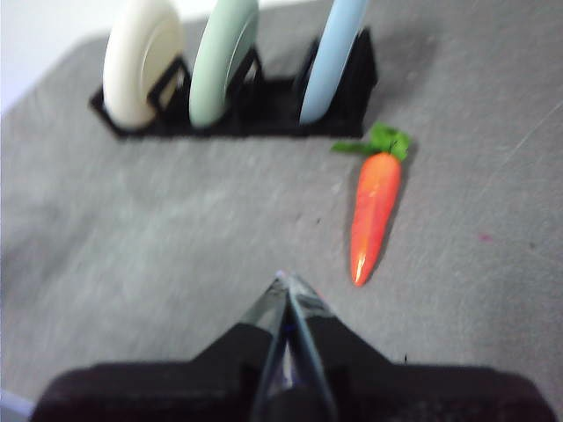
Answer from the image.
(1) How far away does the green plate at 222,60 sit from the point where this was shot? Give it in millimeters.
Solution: 435 millimeters or so.
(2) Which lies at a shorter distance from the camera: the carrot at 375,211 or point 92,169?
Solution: the carrot at 375,211
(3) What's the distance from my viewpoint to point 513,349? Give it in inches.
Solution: Somewhere near 11.8 inches.
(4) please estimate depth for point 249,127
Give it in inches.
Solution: Estimated at 21.0 inches.
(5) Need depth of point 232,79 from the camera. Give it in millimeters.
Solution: Maybe 499 millimeters.
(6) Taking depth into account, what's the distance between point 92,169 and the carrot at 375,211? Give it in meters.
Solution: About 0.453 meters, straight-line.
